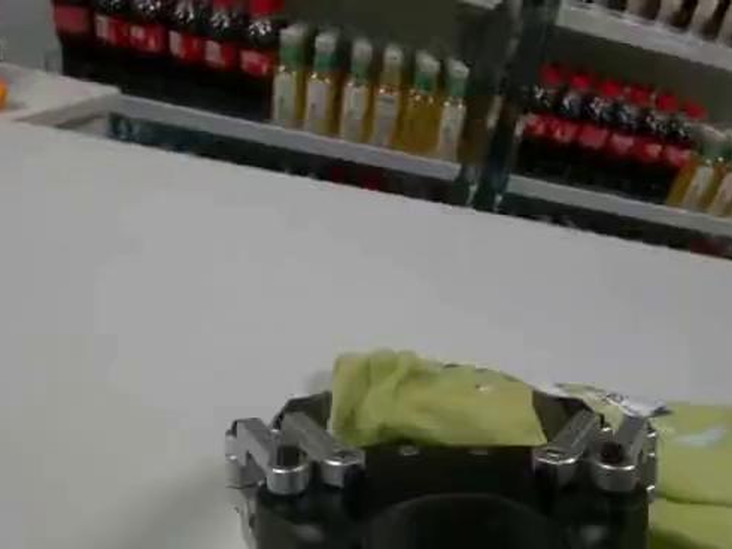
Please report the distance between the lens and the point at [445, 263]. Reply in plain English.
The camera is 470 mm from the point at [445, 263].
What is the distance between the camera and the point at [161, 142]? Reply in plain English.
1272 mm or so.
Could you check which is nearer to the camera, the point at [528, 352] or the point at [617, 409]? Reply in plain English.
I'd say the point at [617, 409].
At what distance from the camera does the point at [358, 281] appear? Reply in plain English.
407 mm from the camera.
